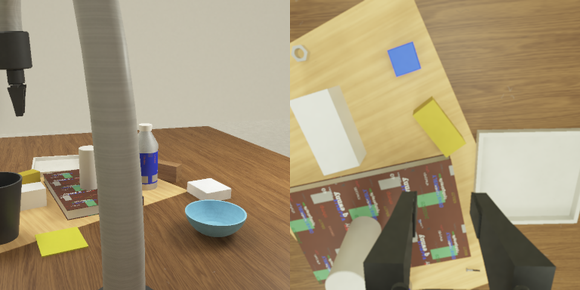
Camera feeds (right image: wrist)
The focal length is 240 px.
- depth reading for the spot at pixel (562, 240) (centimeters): 37.1
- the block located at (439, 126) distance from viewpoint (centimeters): 26.8
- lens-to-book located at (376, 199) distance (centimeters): 30.6
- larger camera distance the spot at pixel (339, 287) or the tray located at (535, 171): tray located at (535, 171)
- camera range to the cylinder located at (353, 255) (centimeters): 25.1
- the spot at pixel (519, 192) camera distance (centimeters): 33.3
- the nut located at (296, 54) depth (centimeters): 25.6
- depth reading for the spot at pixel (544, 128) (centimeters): 30.7
